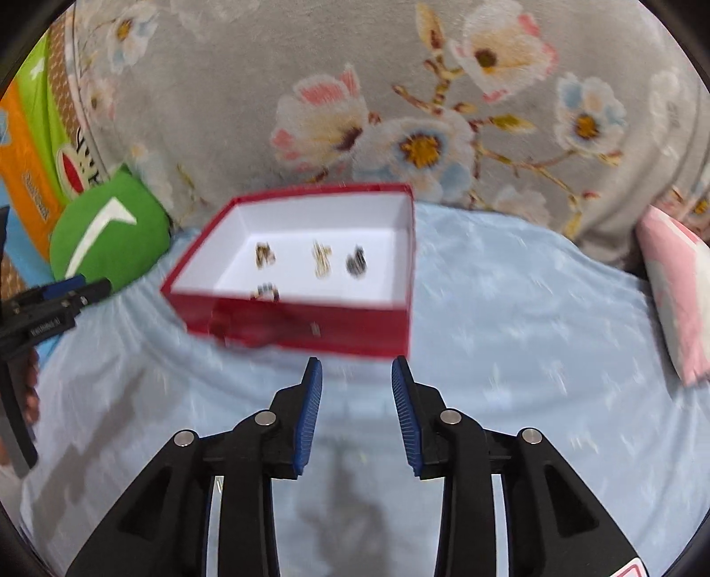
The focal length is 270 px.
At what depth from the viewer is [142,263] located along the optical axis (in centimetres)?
48.5

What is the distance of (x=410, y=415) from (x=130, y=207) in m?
0.698

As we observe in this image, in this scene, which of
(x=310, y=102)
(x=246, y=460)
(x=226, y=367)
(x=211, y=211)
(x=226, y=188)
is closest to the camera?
(x=246, y=460)

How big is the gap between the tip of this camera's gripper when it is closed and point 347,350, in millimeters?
184

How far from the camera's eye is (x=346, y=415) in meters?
0.257

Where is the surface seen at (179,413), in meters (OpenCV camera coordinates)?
(-0.212, 0.138, 0.258)

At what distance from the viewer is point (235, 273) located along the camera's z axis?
0.440 m

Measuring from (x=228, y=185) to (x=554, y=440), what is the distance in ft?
2.190

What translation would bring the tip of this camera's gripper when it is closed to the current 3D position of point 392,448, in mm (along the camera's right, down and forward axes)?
(32, 105, 100)

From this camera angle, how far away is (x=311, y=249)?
1.483 ft

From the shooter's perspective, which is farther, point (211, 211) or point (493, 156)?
point (211, 211)

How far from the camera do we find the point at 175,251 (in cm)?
52.4

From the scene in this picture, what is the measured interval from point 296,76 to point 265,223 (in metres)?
0.278

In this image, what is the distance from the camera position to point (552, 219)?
42.5cm

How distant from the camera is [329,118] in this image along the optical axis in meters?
0.369

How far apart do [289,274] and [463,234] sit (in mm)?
285

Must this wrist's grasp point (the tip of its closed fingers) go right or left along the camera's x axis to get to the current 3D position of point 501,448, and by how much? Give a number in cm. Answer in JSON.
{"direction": "right", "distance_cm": 4.1}

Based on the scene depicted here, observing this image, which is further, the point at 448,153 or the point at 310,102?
the point at 448,153

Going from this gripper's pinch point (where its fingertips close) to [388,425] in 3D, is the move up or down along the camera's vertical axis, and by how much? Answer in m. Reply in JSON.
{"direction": "down", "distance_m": 0.088}

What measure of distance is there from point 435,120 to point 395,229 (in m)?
0.200

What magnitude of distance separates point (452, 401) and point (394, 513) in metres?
0.129

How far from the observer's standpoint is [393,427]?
246 mm

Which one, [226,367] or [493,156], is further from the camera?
[493,156]

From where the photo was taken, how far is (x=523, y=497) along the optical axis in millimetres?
46

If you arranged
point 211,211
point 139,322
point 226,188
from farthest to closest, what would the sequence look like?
point 211,211 > point 226,188 > point 139,322

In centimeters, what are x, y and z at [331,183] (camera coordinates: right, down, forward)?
(-4.6, -21.1, 47.6)

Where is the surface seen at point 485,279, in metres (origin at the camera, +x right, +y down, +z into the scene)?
(0.192, -0.028, 0.379)
